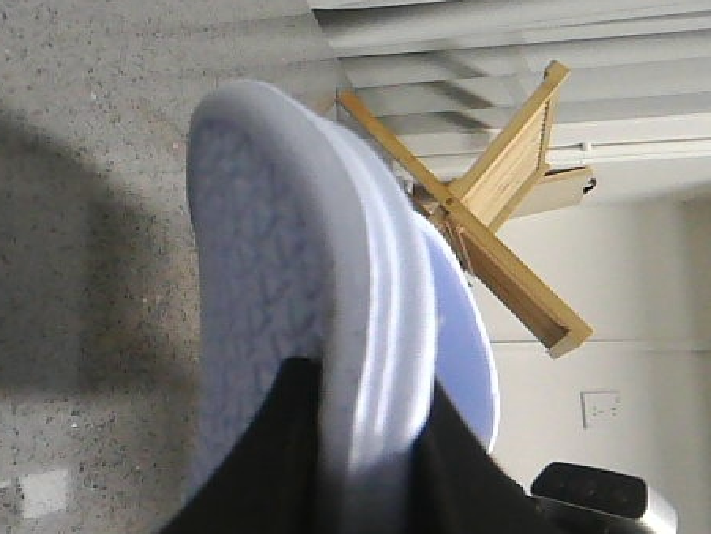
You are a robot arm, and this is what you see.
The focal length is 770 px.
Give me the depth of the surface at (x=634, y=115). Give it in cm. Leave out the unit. 128.7
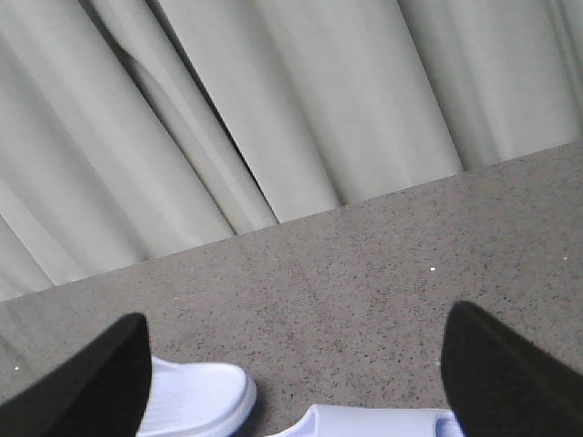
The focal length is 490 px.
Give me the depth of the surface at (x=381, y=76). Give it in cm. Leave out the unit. 57.1
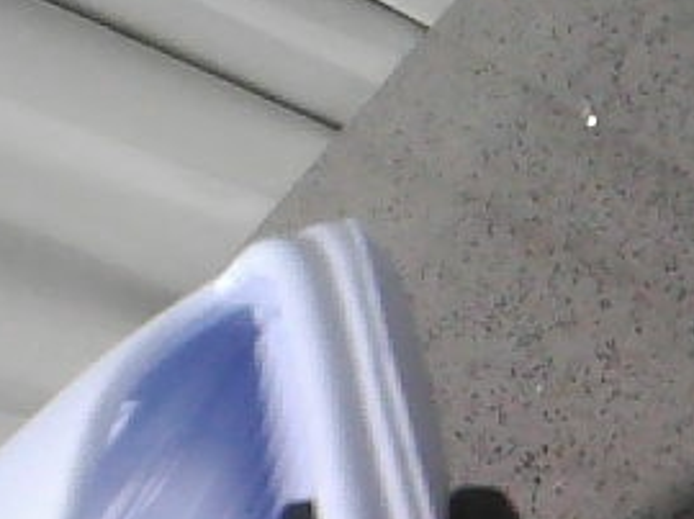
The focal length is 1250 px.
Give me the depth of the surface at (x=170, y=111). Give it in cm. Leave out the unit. 60.8
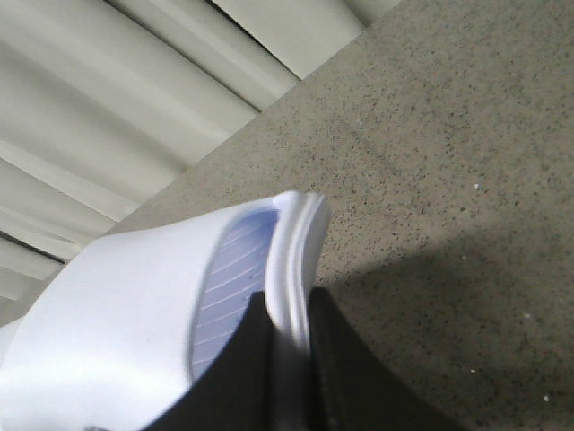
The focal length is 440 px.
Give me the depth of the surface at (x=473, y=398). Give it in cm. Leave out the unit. 21.2
